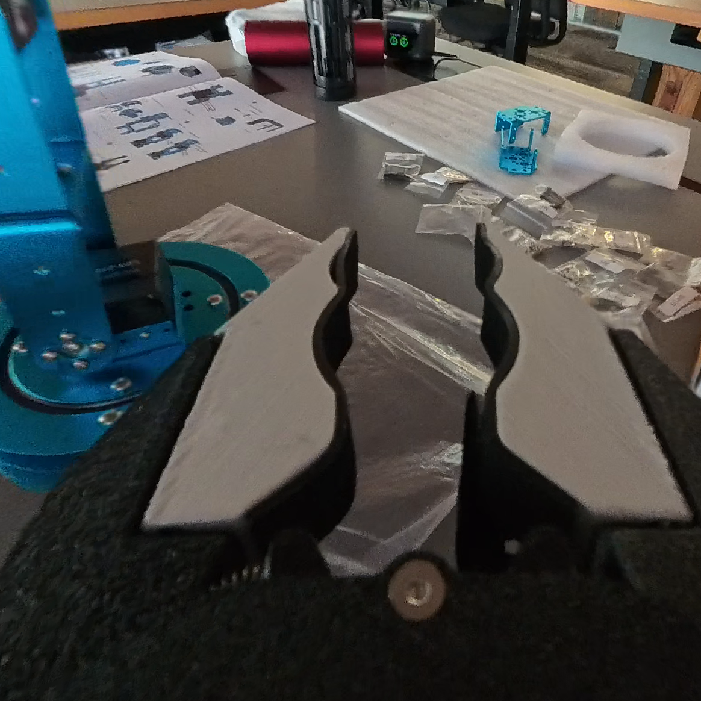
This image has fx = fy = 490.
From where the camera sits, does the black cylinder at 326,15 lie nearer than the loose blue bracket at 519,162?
no
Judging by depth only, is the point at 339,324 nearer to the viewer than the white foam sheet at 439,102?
yes
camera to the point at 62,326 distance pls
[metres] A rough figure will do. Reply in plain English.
From the lens, the point at 62,326 is about 0.18 m away.
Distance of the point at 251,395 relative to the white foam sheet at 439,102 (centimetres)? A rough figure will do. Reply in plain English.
The real-world distance between the white foam sheet at 439,102 and the point at 251,395 is approximately 58 cm.
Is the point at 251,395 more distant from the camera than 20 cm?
no
